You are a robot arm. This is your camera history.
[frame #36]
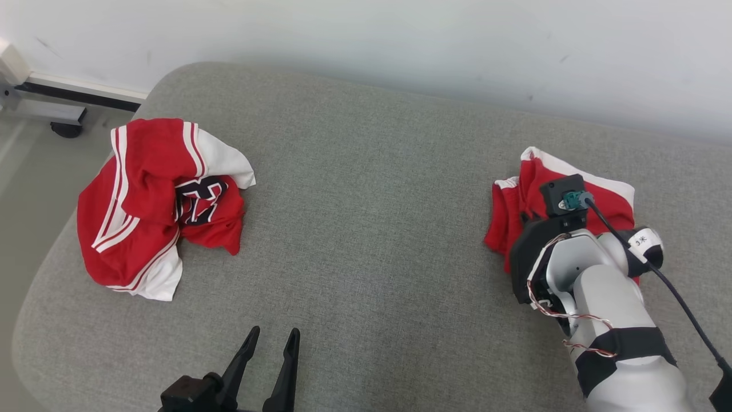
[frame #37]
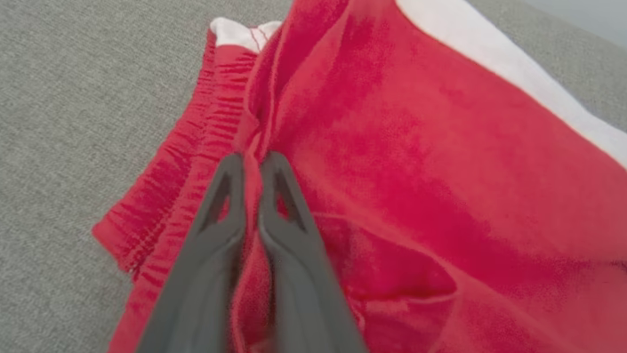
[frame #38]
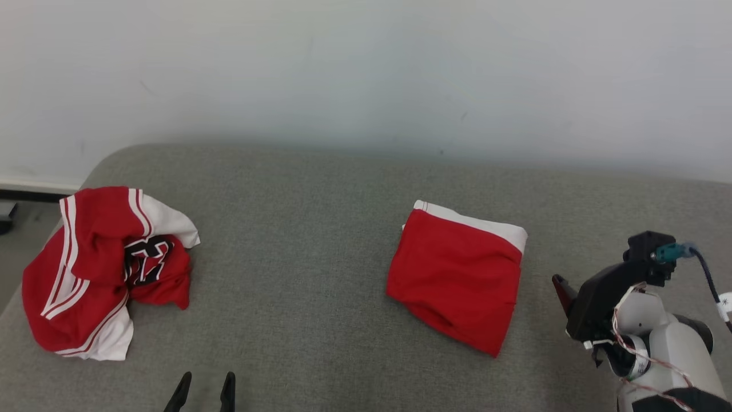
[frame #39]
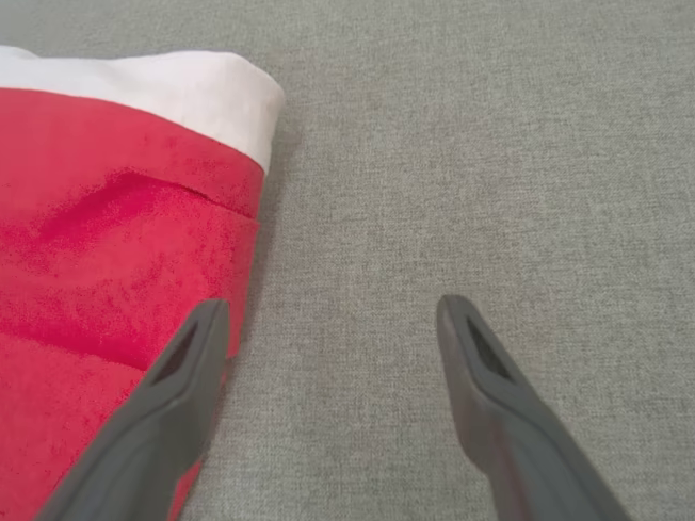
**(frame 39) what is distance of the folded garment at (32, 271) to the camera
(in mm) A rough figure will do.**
177

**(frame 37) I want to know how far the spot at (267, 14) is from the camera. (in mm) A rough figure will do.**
188

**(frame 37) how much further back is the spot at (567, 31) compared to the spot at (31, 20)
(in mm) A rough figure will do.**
69

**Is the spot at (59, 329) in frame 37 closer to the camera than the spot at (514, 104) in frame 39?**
yes

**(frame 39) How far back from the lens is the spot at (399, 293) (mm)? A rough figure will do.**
190

